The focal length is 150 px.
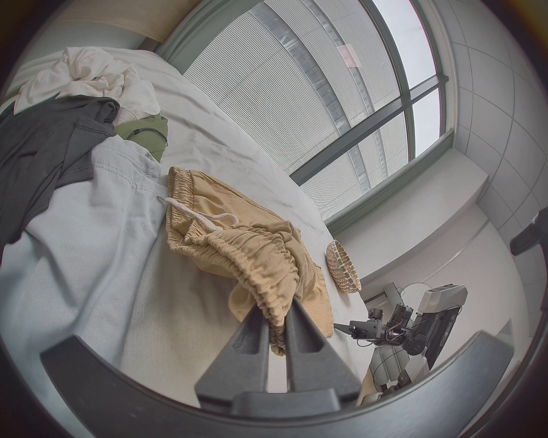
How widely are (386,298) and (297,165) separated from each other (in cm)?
228.6

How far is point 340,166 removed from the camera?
1440 mm

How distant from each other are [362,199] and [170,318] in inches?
81.37

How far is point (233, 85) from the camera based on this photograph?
81.8cm

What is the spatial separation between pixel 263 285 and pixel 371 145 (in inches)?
72.08

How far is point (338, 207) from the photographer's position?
6.180ft

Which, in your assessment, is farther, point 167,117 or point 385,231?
point 385,231

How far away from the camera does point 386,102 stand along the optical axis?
1.009 m

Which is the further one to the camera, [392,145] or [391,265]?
[391,265]

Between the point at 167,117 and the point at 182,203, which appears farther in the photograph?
the point at 167,117

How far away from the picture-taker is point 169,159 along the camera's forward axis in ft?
0.751

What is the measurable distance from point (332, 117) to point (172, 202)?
1470 mm

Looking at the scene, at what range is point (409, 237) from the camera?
146.9 cm

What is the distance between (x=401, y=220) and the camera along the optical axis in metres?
1.582

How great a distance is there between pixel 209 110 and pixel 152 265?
0.728 m

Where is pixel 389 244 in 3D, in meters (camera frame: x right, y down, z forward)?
(1.505, 0.332, 1.603)

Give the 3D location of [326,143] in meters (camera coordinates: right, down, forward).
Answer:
(0.520, -0.747, 1.316)

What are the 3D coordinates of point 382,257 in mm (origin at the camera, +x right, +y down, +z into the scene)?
(1407, 494, 1615)

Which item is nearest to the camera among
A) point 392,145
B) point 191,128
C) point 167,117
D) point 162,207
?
point 162,207

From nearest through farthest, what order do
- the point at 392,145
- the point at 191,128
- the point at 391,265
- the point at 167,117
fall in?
the point at 167,117, the point at 191,128, the point at 392,145, the point at 391,265

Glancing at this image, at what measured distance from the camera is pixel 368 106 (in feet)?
3.439

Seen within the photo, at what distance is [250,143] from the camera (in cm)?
81.7

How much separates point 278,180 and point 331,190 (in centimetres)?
104.7
